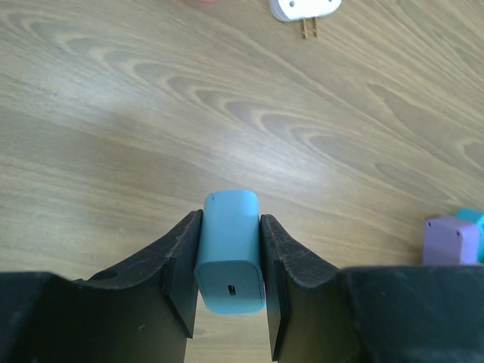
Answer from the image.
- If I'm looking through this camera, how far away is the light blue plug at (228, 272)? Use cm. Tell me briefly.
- It's roughly 12 centimeters from the lens.
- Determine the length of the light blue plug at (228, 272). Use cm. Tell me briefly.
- Maybe 5 centimeters.
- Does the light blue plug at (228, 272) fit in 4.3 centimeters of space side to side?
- Yes
